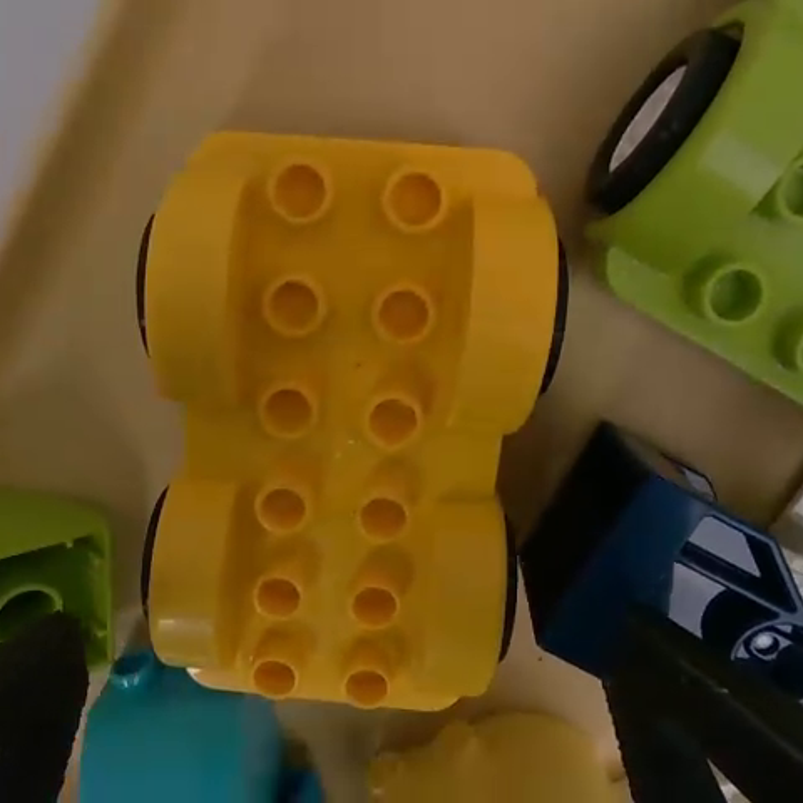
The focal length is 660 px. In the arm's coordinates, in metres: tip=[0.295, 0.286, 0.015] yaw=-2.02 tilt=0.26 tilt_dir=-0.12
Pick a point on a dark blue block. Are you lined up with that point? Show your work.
Dark blue block: pixel (611, 534)
Spot straight below the gripper: (349, 616)
Gap right in the image: about 0.040 m
Gap up in the image: about 0.014 m
Image right, in the arm's axes = (cos(yaw), sin(yaw)) = (cos(-2.02), sin(-2.02)) = (-0.434, -0.901)
Image up, in the arm's axes = (-sin(yaw), cos(yaw)) = (0.901, -0.434)
Move = gap right * image right + gap up * image up = 0.040 * (-0.434, -0.901) + 0.014 * (0.901, -0.434) = (-0.005, -0.042) m
Target = tip + move = (0.295, 0.286) + (-0.005, -0.042) = (0.290, 0.244) m
Length of the move = sqrt((-0.005)^2 + (-0.042)^2) = 0.042 m
Lined up (within 0.02 m)? 0.042 >= 0.02, so no
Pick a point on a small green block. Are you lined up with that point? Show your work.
Small green block: pixel (12, 576)
Spot straight below the gripper: (349, 616)
Gap right in the image: about -0.063 m
Gap up in the image: about 0.000 m
Image right, in the arm's axes = (cos(yaw), sin(yaw)) = (cos(-2.02), sin(-2.02)) = (-0.434, -0.901)
Image up, in the arm's axes = (-sin(yaw), cos(yaw)) = (0.901, -0.434)
Move = gap right * image right + gap up * image up = -0.063 * (-0.434, -0.901) + 0.000 * (0.901, -0.434) = (0.027, 0.057) m
Target = tip + move = (0.295, 0.286) + (0.027, 0.057) = (0.322, 0.343) m
Length of the move = sqrt(0.027^2 + 0.057^2) = 0.063 m
Lined up (within 0.02 m)? 0.063 >= 0.02, so no
